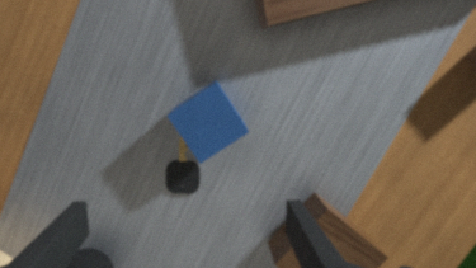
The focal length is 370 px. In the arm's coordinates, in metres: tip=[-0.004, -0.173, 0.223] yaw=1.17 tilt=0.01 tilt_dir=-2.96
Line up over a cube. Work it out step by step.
Cube: at (207, 122)
Going straight down, the gripper lands at: (197, 147)
Offset right in the picture ≈ 0.008 m
Offset up in the picture ≈ 0.025 m
Picture right, in the arm's axes = (cos(yaw), sin(yaw)) = (cos(1.17), sin(1.17)) = (0.390, 0.921)
Picture up, in the arm's axes = (-sin(yaw), cos(yaw)) = (-0.921, 0.390)
Move = offset right × picture right + offset up × picture up = 0.008 × (0.390, 0.921) + 0.025 × (-0.921, 0.390) = (-0.020, 0.017) m
Goal = tip + move = (-0.004, -0.173) + (-0.020, 0.017) = (-0.024, -0.156) m
Length of the move = √((-0.020)² + 0.017²) = 0.026 m
Already lined up (within 0.02 m)? 0.026 ≥ 0.02, so no
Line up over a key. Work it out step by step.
Key: at (183, 173)
Going straight down, the gripper lands at: (197, 147)
Offset right in the picture ≈ -0.011 m
Offset up in the picture ≈ -0.020 m
Picture right, in the arm's axes = (cos(yaw), sin(yaw)) = (cos(1.17), sin(1.17)) = (0.390, 0.921)
Picture up, in the arm's axes = (-sin(yaw), cos(yaw)) = (-0.921, 0.390)
Move = offset right × picture right + offset up × picture up = -0.011 × (0.390, 0.921) + (-0.020) × (-0.921, 0.390) = (0.014, -0.018) m
Goal = tip + move = (-0.004, -0.173) + (0.014, -0.018) = (0.010, -0.191) m
Length of the move = √(0.014² + (-0.018)²) = 0.023 m
Already lined up (within 0.02 m)? 0.023 ≥ 0.02, so no
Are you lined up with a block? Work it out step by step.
Block: at (337, 234)
Going straight down, the gripper lands at: (197, 147)
Offset right in the picture ≈ 0.099 m
Offset up in the picture ≈ -0.057 m
Picture right, in the arm's axes = (cos(yaw), sin(yaw)) = (cos(1.17), sin(1.17)) = (0.390, 0.921)
Picture up, in the arm's axes = (-sin(yaw), cos(yaw)) = (-0.921, 0.390)
Move = offset right × picture right + offset up × picture up = 0.099 × (0.390, 0.921) + (-0.057) × (-0.921, 0.390) = (0.091, 0.069) m
Goal = tip + move = (-0.004, -0.173) + (0.091, 0.069) = (0.087, -0.104) m
Length of the move = √(0.091² + 0.069²) = 0.114 m
Lined up (within 0.02 m)? 0.114 ≥ 0.02, so no
